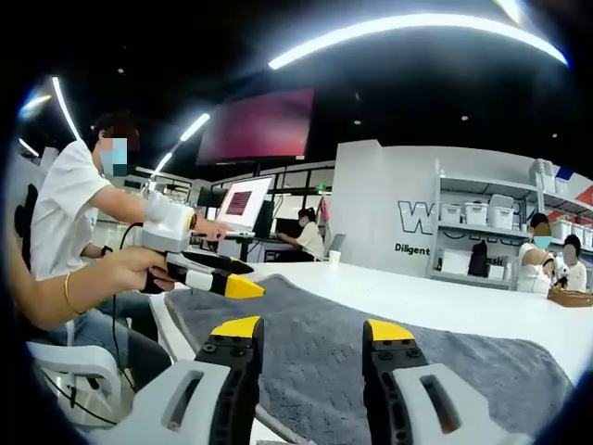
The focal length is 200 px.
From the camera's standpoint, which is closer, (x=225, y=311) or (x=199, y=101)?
(x=225, y=311)

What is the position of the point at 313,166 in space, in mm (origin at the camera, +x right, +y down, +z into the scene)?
(158, -1489, 4298)

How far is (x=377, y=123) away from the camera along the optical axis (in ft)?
8.139

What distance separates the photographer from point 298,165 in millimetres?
4545

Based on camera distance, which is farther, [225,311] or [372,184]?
[372,184]

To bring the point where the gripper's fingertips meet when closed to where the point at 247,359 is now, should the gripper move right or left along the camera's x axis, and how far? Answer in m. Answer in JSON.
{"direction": "left", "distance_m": 0.036}

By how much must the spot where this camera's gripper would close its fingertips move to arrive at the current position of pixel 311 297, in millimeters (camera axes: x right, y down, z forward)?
(1, 104, 335)

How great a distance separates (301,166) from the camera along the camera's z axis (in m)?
4.504

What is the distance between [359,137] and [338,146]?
1.309ft

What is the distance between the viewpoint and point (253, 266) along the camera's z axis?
29.64 inches

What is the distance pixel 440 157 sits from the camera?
232.3cm

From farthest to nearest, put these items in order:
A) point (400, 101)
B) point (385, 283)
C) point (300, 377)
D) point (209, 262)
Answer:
1. point (400, 101)
2. point (385, 283)
3. point (209, 262)
4. point (300, 377)

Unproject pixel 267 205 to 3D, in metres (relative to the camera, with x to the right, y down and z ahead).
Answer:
(-0.599, -0.404, 2.935)

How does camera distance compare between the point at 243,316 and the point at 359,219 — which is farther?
the point at 359,219

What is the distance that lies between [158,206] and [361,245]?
9.355 feet

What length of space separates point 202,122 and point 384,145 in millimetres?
3156

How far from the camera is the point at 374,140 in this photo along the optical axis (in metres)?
2.803

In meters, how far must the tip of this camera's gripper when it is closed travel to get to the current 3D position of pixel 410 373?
0.081

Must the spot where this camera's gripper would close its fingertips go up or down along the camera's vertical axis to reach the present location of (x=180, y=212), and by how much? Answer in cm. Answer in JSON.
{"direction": "up", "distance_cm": 8.0}

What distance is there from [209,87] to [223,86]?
23.7cm

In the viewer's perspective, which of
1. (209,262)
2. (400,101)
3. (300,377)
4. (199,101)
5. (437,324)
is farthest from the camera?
(199,101)

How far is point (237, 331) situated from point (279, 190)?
16.290 feet

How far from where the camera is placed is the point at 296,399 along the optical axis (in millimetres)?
131

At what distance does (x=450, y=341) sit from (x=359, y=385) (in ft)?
0.712

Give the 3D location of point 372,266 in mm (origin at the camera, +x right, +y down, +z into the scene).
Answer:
(987, 525, 2827)

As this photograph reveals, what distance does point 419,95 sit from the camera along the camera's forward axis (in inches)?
65.03

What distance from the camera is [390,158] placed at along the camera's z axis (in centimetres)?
279.4
